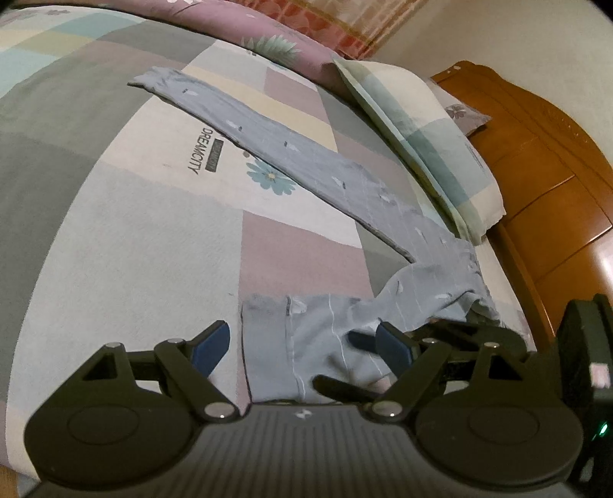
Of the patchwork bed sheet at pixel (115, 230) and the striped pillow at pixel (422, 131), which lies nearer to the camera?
The patchwork bed sheet

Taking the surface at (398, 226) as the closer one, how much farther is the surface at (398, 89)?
23.9 centimeters

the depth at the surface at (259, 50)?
69.5 centimeters

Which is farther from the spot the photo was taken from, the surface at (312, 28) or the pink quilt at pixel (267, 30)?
The surface at (312, 28)

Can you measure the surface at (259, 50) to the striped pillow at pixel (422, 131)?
54.1 centimeters

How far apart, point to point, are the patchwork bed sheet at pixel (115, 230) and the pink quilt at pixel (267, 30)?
82.3 centimeters

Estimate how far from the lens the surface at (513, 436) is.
4.0 centimeters

